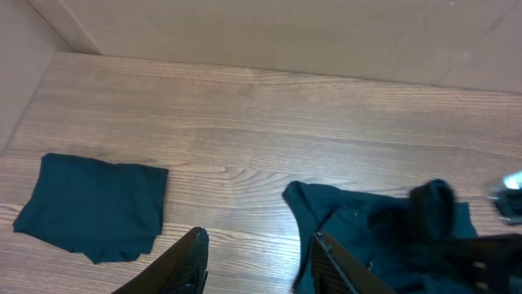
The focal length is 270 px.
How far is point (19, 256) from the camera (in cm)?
47.5
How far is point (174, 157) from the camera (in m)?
0.551
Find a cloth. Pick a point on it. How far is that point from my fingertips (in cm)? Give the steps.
Where the fingertips would meet: at (259, 241), depth ~ 9.5 cm
Cloth: at (91, 212), depth ~ 45.2 cm
Ahead = object depth - fingertip depth = 45.2 - 9.5 = 35.7 cm
Right of the fingertips ~ -29.2 cm
Down from the fingertips ~ 7.8 cm
Total distance = sqrt(ahead**2 + right**2 + down**2) = sqrt(35.7**2 + (-29.2)**2 + 7.8**2) = 46.8 cm
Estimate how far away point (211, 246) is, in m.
0.485
